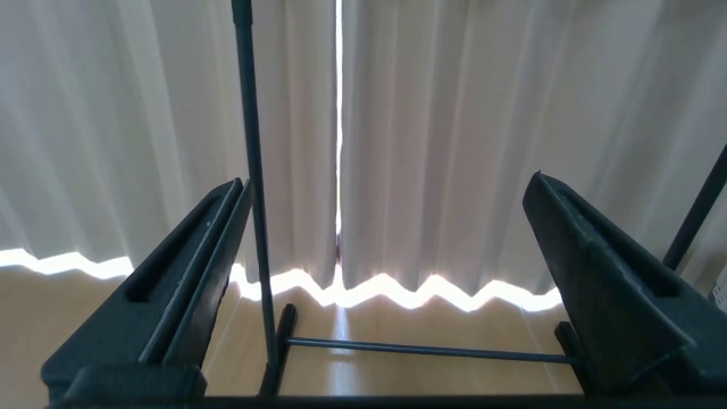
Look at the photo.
> Camera-to-point at x=398, y=370 range in millimetres? Answer in a sentence.
The depth is 933 mm.
> Camera-to-point at x=297, y=238 range in millimetres? Answer in a sentence.
The depth is 1060 mm.
> Camera-to-point at x=387, y=71 range in millimetres? Answer in a sentence.
The depth is 803 mm.
> Camera-to-point at x=612, y=50 range in millimetres? Answer in a sentence.
The depth is 752 mm.
> Camera-to-point at x=579, y=36 range in millimetres? Answer in a sentence.
The depth is 745 mm.
> Camera-to-point at x=526, y=105 range in millimetres? Answer in a sentence.
The depth is 823 mm.
